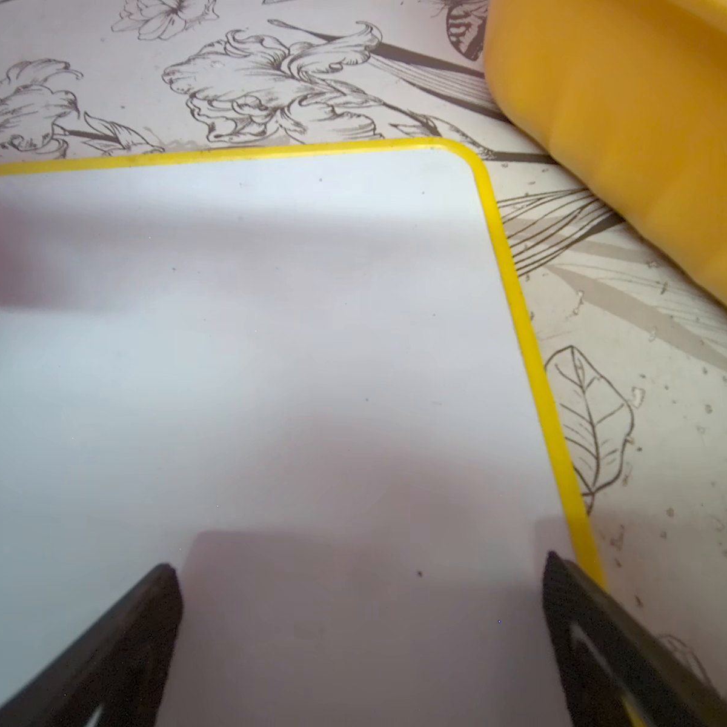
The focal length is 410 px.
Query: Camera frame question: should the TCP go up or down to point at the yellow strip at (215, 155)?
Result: Up
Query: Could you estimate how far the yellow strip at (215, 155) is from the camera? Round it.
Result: 7 in
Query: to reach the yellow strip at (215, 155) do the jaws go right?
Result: No
